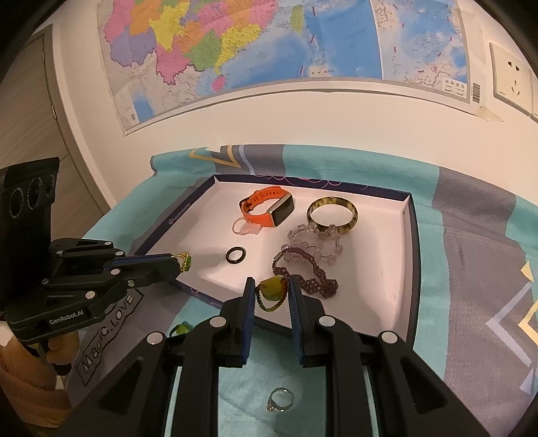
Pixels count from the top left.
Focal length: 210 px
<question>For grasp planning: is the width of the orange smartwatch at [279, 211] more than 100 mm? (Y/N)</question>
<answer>N</answer>
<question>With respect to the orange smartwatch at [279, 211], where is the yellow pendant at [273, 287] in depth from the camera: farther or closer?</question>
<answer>Closer</answer>
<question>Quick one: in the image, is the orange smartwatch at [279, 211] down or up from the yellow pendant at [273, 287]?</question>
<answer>Up</answer>
